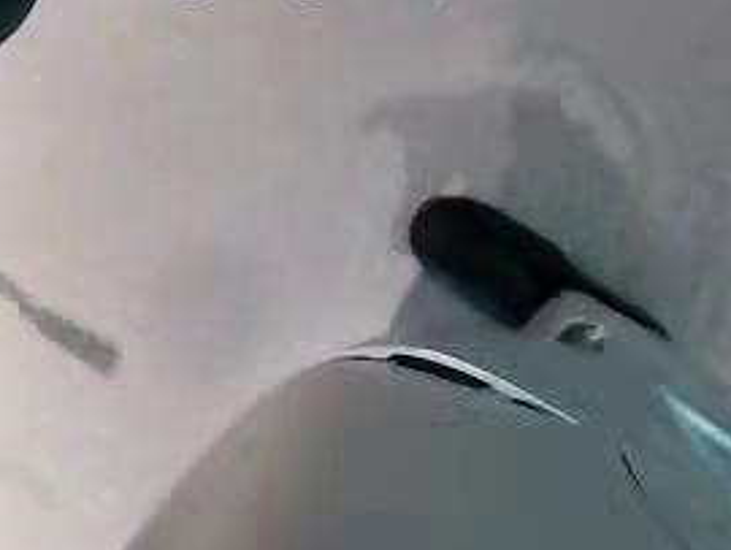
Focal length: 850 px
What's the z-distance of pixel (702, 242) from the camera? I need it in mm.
The camera is 615 mm from pixel (702, 242).

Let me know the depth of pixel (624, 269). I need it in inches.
Pixel (624, 269) sits about 25 in away.

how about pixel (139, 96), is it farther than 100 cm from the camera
No.

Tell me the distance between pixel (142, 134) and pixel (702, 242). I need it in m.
Just about 0.40 m.

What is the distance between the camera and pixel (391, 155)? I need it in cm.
Estimated at 63 cm.

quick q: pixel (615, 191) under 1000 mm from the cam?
Yes.

